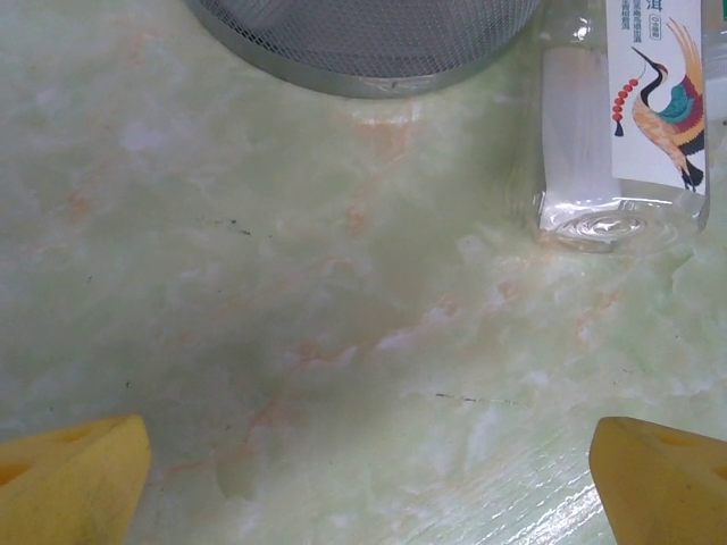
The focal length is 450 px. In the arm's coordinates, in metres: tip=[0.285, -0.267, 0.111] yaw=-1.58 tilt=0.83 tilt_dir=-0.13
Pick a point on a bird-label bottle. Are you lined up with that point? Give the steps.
Bird-label bottle: pixel (625, 161)
Where the gripper would land, going straight down: (337, 412)
Gap right in the picture ≈ 0.101 m
Gap up in the picture ≈ 0.091 m
Picture right, in the arm's axes = (cos(yaw), sin(yaw)) = (cos(-1.58), sin(-1.58)) = (-0.009, -1.000)
Picture up, in the arm's axes = (-sin(yaw), cos(yaw)) = (1.000, -0.009)
Move = gap right * picture right + gap up * picture up = 0.101 * (-0.009, -1.000) + 0.091 * (1.000, -0.009) = (0.090, -0.102) m
Target = tip + move = (0.285, -0.267) + (0.090, -0.102) = (0.375, -0.369) m
Distance to move = sqrt(0.090^2 + (-0.102)^2) = 0.136 m
Lined up (within 0.02 m)? 0.136 >= 0.02, so no
